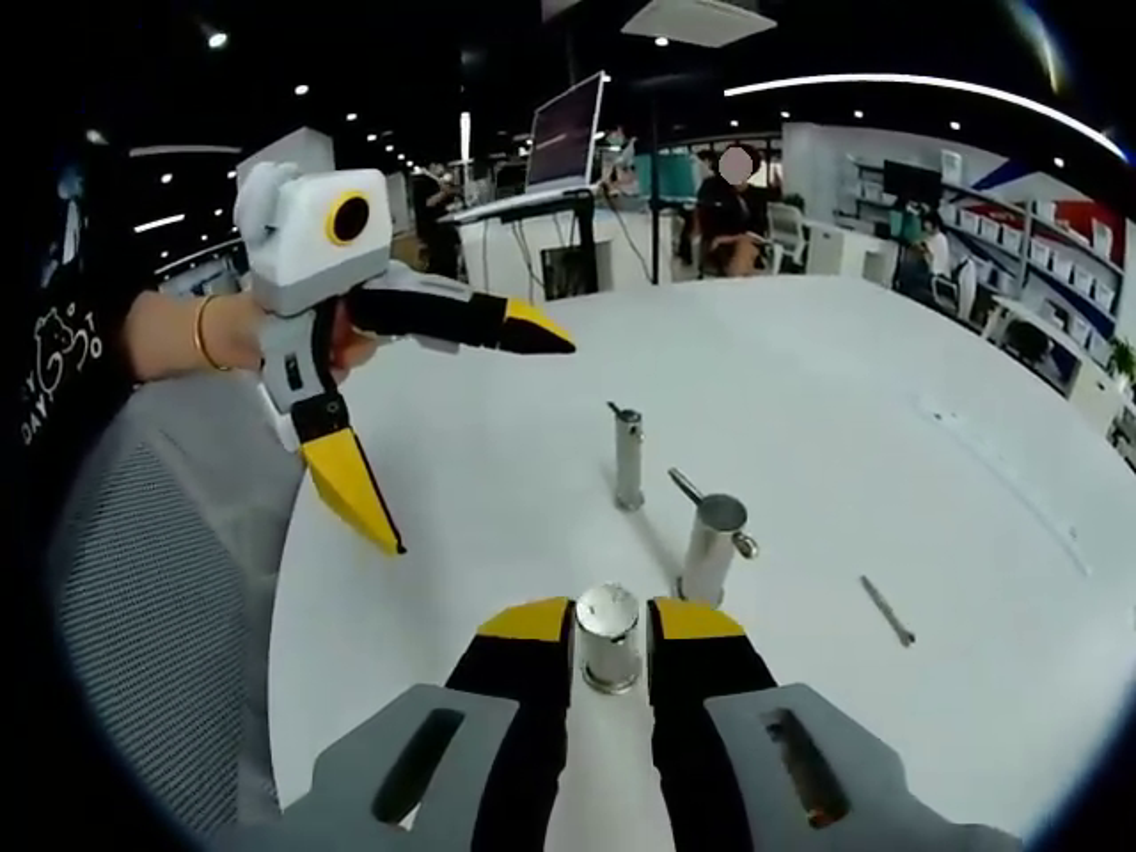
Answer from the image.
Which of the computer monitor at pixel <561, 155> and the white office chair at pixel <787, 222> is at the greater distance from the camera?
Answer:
white office chair
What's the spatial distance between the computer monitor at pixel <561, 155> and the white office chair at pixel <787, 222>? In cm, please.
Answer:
329.0
